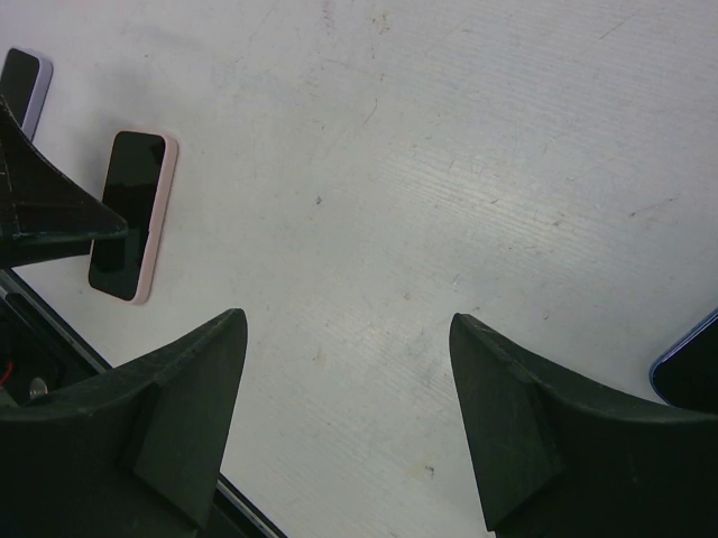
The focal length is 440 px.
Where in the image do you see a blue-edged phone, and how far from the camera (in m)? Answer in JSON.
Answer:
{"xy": [689, 376], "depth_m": 0.206}

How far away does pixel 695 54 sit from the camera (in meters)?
0.22

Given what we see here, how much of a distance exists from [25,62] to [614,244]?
583 millimetres

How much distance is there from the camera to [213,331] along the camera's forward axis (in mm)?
121

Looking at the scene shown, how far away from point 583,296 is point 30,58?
1.873ft

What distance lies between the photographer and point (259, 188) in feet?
1.09

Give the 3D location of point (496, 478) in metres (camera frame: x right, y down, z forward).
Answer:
(0.033, 0.049, 0.102)

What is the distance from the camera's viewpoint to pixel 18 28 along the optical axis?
19.59 inches

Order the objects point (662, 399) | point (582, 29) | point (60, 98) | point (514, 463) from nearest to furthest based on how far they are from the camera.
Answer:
1. point (514, 463)
2. point (662, 399)
3. point (582, 29)
4. point (60, 98)

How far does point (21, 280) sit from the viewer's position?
47.2 centimetres

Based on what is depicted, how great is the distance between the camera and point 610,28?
0.764 feet

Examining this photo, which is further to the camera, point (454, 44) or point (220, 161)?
point (220, 161)

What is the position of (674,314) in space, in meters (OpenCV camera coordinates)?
(0.156, 0.023, 0.214)

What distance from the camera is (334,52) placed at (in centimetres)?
30.9

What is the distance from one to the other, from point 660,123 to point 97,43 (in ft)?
1.59

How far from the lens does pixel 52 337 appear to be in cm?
43.7

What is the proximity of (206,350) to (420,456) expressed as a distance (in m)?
0.20

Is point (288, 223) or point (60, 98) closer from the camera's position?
point (288, 223)
